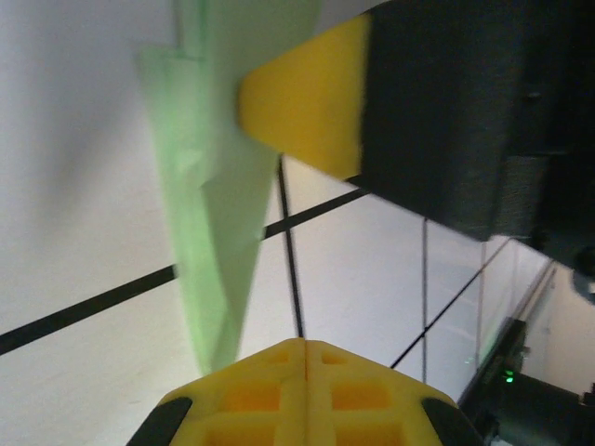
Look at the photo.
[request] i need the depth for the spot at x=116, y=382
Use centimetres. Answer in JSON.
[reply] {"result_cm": 8.7}
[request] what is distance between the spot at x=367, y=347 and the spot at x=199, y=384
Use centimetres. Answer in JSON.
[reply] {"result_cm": 11.9}
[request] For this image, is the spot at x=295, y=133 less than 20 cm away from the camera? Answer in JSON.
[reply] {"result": true}
